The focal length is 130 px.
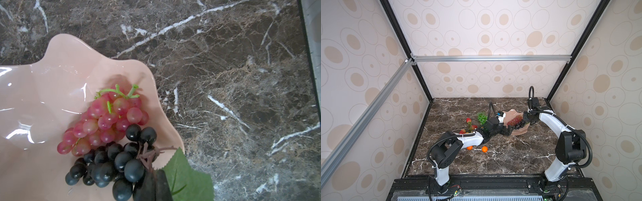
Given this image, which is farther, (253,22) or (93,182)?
(253,22)

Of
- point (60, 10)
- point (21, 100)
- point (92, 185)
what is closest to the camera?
point (21, 100)

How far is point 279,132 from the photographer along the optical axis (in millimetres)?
222

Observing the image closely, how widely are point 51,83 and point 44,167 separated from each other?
0.374ft

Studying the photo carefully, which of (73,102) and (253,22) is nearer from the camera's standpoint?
(73,102)

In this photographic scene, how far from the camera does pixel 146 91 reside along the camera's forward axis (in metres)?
0.154

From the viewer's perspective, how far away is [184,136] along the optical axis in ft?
0.698

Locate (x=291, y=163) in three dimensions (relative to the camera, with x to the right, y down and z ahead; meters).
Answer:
(0.216, 0.097, 0.220)

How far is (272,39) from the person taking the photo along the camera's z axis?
0.754ft

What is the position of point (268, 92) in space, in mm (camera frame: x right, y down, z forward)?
(180, -13, 224)

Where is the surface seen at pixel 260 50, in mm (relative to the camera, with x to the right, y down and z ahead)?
(168, -78, 228)

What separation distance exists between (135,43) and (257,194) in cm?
30.6

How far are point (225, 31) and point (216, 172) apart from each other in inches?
8.63

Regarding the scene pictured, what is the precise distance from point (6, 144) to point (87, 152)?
100 millimetres

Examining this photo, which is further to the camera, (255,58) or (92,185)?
(255,58)

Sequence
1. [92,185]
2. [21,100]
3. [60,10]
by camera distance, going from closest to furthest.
[21,100]
[92,185]
[60,10]

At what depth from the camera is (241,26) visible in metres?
0.228

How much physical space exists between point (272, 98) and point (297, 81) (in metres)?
0.051

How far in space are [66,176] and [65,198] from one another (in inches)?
1.50

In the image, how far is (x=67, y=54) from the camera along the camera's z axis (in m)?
0.153

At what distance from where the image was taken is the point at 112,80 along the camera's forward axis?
17.2 cm

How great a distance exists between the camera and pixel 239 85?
222 millimetres

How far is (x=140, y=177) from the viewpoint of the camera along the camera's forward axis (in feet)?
0.371
